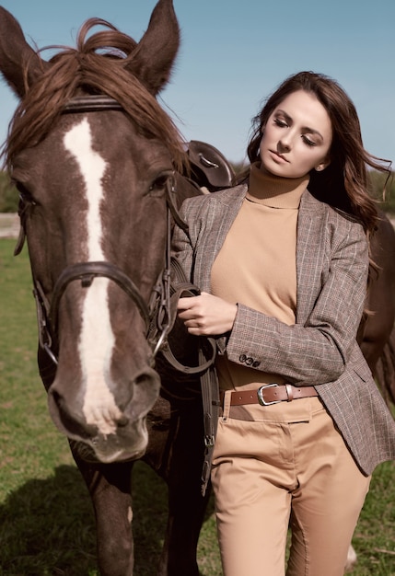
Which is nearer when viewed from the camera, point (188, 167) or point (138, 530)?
point (188, 167)

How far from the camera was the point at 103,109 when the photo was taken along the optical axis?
193 centimetres

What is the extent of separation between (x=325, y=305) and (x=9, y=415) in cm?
478

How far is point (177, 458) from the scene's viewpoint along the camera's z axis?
2566 millimetres

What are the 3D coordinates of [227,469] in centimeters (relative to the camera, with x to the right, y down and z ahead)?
(10, 62, 215)

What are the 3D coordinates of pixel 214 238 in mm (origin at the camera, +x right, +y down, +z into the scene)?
(62, -176, 2246)

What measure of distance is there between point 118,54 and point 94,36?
109mm

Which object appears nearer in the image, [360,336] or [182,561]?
[182,561]

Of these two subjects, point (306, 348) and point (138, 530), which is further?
point (138, 530)

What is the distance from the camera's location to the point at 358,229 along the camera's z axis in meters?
2.31

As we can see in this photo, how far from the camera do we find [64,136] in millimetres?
1853

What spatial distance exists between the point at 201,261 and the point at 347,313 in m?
0.54

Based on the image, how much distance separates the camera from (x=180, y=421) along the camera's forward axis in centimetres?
255

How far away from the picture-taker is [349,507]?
84.4 inches

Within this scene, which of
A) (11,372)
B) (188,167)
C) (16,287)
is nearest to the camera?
(188,167)

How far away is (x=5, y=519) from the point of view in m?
4.08

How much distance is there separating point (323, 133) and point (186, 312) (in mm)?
816

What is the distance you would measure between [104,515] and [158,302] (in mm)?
1020

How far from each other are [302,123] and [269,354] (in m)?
0.82

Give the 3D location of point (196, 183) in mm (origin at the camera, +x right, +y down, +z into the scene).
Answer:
(-5, -526, 3168)

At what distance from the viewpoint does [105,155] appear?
5.95 ft

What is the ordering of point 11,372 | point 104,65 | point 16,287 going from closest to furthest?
point 104,65, point 11,372, point 16,287

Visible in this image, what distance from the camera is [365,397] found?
2.24 meters
